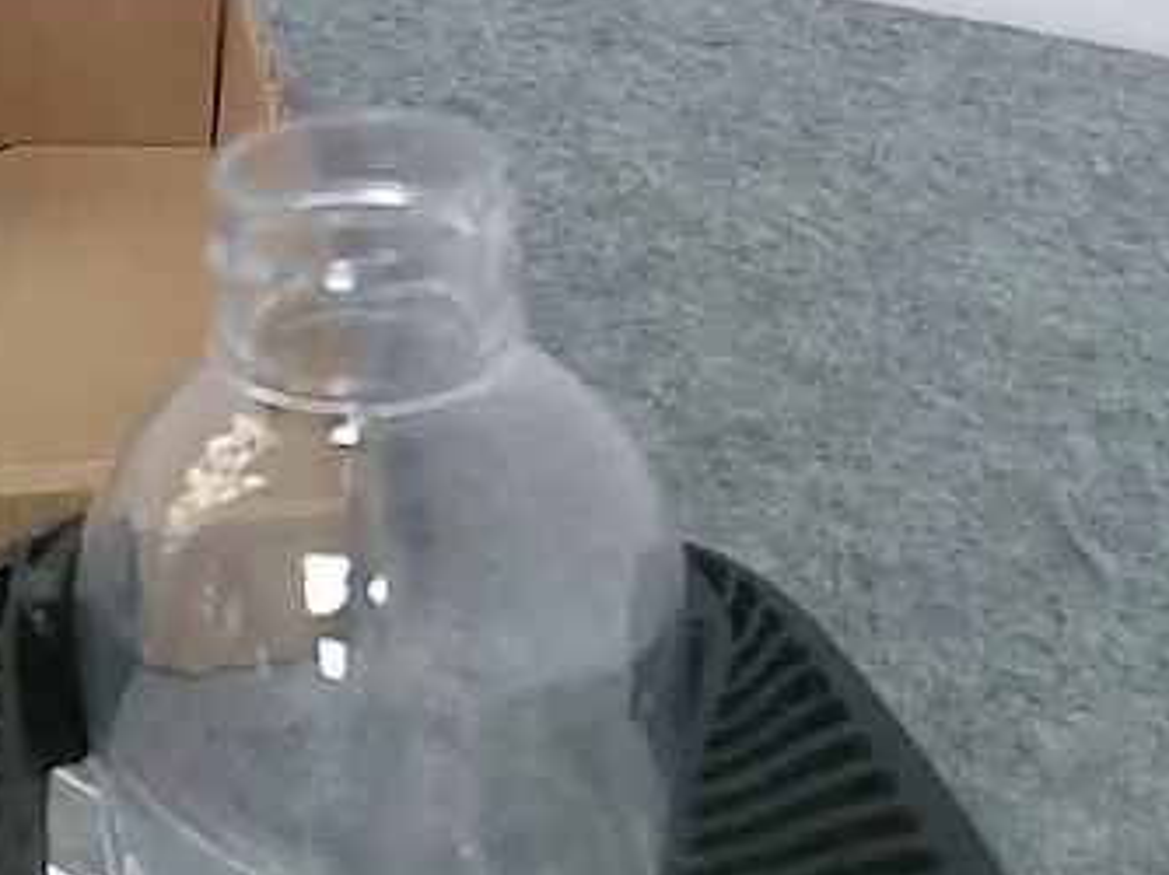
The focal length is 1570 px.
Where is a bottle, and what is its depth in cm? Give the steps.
Position in the image: (386, 575)
Edges: (78, 598), (680, 598)
Span in the image = 680 − 78 = 602 px
Actual span ≈ 4.5 cm
Depth = focal length × actual span ÷ span in the image = 1570 × 4.5 ÷ 602 = 11.7 cm
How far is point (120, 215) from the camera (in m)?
0.467
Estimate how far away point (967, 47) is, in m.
0.617
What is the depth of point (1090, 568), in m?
0.435
